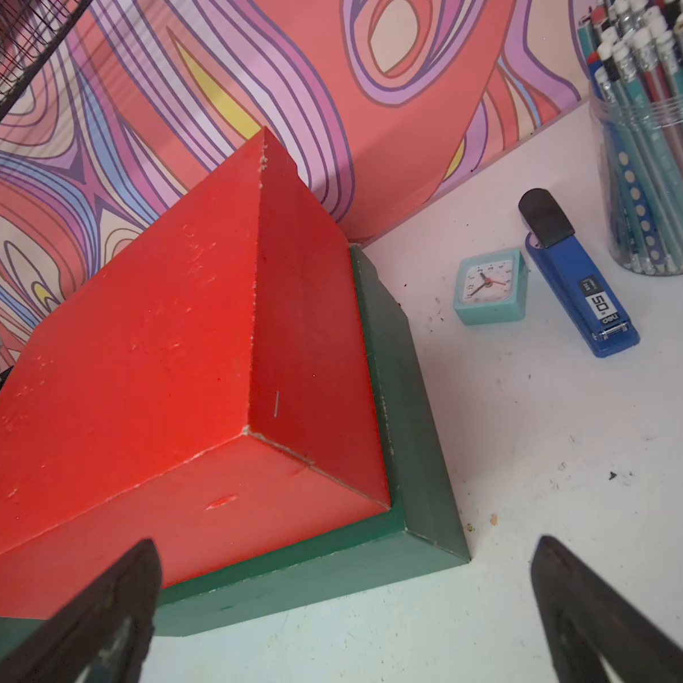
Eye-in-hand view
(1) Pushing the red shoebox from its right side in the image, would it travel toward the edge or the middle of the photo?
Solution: the edge
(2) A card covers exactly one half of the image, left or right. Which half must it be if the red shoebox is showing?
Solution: right
